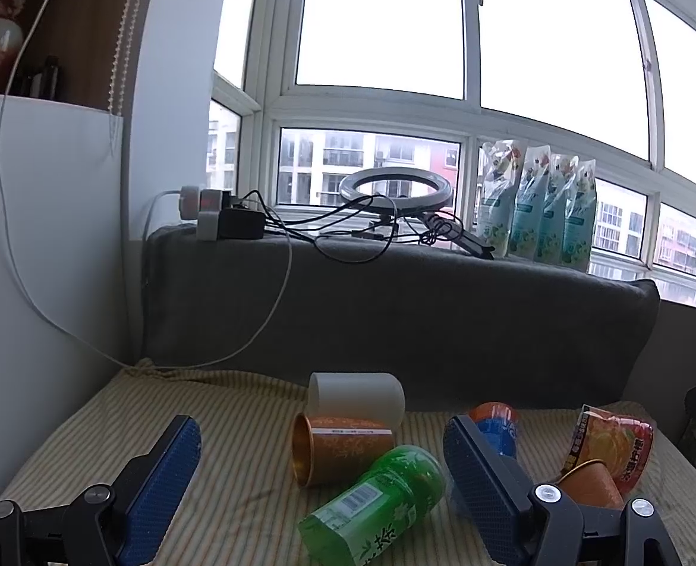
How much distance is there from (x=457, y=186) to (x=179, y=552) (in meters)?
1.266

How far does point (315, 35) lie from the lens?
3.604ft

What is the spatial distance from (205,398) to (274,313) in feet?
0.478

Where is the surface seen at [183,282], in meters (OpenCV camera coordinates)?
(-0.235, -0.004, 0.489)

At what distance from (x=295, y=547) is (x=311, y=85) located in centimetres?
126.0

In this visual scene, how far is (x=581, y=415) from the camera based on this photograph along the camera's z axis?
1.042 ft

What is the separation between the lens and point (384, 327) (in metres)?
0.484

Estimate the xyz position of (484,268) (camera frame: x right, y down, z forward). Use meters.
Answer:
(0.185, -0.023, 0.475)

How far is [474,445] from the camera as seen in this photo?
0.300 ft

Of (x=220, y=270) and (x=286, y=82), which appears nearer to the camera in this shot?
(x=220, y=270)

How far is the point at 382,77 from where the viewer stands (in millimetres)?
1132

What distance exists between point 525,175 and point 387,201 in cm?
27.6

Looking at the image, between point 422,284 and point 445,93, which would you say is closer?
point 422,284

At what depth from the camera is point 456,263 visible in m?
0.475

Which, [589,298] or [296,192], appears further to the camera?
[296,192]

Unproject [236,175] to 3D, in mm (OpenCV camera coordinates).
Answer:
(-361, -364, 1141)

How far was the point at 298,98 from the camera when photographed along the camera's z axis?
112.9cm

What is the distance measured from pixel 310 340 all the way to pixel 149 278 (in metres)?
0.257

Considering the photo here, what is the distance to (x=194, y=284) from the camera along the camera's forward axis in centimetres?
48.8

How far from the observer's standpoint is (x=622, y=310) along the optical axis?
469 mm

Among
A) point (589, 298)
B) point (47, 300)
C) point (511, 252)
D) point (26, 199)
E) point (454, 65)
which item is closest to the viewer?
point (26, 199)

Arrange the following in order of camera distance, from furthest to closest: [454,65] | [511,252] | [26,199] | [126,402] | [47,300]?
[454,65] → [511,252] → [126,402] → [47,300] → [26,199]

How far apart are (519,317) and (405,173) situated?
1.615ft
